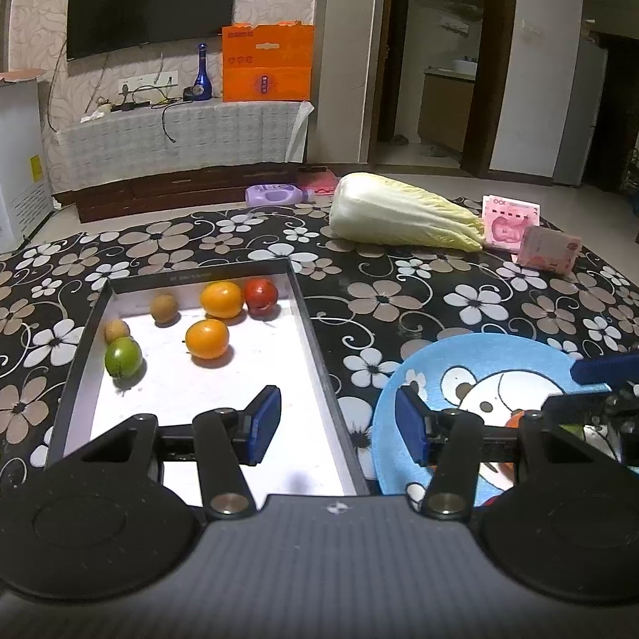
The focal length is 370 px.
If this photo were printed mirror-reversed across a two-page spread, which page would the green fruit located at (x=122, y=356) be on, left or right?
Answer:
right
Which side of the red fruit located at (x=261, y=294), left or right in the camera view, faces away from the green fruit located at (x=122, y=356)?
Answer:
right
